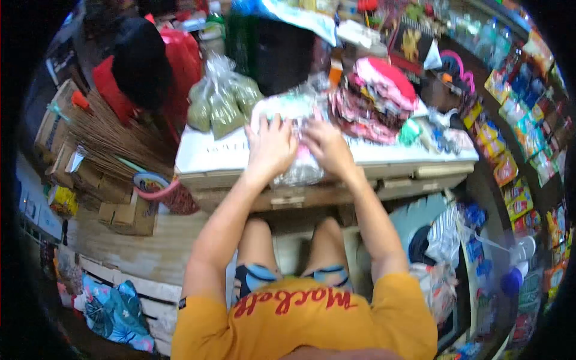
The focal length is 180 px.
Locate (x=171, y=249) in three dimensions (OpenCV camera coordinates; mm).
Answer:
(-666, 370, 749)

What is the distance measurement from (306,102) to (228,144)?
0.209 metres

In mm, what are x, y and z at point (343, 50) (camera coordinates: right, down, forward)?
(135, -380, 438)

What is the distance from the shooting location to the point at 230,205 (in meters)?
0.294

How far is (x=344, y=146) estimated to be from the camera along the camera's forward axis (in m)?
0.338

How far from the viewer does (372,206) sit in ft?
1.078

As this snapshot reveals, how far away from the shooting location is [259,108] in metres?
0.395

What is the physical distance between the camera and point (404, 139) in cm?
42.7

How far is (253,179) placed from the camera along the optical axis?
0.304 m

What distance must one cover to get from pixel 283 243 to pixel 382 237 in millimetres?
761

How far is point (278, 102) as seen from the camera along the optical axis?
41.8cm

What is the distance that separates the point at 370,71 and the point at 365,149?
0.593ft

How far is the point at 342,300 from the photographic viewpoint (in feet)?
0.869

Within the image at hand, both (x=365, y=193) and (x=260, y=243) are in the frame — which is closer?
(x=365, y=193)

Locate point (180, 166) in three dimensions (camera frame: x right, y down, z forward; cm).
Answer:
(-24.6, -2.6, 32.9)

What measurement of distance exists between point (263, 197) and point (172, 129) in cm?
54.3

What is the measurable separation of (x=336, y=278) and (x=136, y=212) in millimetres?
1123

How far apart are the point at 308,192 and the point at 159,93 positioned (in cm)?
79.0

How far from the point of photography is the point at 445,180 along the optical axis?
0.529 m
